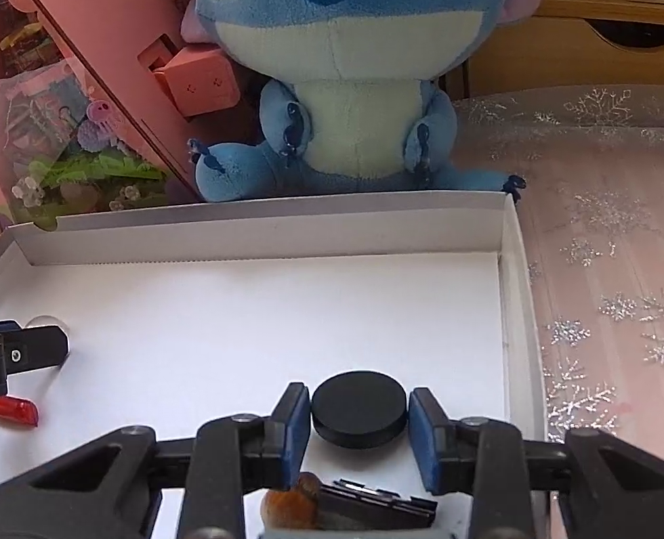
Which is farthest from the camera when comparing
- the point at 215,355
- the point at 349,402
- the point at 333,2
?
the point at 215,355

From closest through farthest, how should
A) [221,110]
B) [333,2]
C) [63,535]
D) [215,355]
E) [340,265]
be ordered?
[63,535] → [333,2] → [215,355] → [340,265] → [221,110]

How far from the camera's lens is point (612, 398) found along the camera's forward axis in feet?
0.520

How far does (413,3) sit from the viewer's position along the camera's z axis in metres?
0.180

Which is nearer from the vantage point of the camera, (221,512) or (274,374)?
(221,512)

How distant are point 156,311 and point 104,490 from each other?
0.180 meters

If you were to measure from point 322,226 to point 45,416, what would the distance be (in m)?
0.159

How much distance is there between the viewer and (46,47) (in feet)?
0.748

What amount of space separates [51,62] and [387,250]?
21.2 centimetres

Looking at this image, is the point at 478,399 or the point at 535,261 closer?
the point at 478,399

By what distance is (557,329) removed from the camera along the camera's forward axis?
0.612ft

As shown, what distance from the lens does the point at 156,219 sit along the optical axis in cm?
24.9

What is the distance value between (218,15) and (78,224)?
0.469 ft

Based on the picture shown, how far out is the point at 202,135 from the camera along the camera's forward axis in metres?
0.271

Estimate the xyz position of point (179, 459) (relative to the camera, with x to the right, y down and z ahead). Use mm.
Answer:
(-29, 35, 87)

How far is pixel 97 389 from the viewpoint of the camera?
0.680 ft

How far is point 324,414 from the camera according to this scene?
0.150 meters

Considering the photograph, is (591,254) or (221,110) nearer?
(591,254)

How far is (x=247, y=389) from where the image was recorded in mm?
194

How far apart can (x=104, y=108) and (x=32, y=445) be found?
17.0cm

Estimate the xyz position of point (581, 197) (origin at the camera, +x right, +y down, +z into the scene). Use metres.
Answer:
(0.129, -0.038, 0.238)

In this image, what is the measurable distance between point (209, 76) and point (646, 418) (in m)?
0.257

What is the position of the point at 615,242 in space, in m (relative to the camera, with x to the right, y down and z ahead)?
(0.134, -0.013, 0.212)
